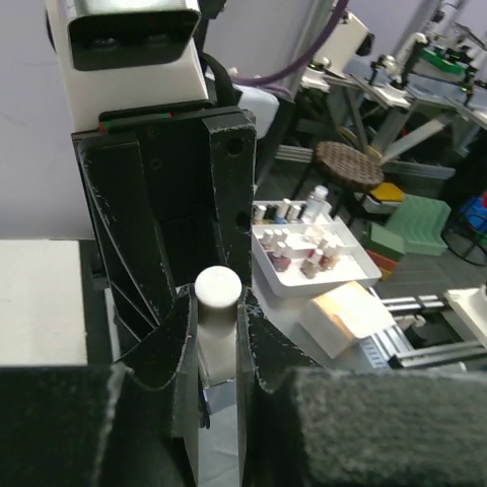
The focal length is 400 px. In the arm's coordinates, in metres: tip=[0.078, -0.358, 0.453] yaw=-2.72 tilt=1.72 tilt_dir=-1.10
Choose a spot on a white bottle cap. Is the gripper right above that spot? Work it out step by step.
White bottle cap: at (218, 289)
Going straight down, the gripper lands at: (218, 295)
Error right in the image ≈ -0.004 m
Error up in the image ≈ -0.008 m
Image right, in the arm's axes = (cos(yaw), sin(yaw)) = (cos(-2.72), sin(-2.72)) = (-0.912, -0.409)
Image up, in the arm's axes = (-sin(yaw), cos(yaw)) = (0.409, -0.912)
Move = error right * image right + error up * image up = -0.004 * (-0.912, -0.409) + (-0.008) * (0.409, -0.912) = (0.000, 0.009) m
Goal = tip + move = (0.078, -0.358) + (0.000, 0.009) = (0.078, -0.349) m
Length of the move = sqrt(0.000^2 + 0.009^2) = 0.009 m
Lined up (within 0.02 m)? 0.009 < 0.02, so yes
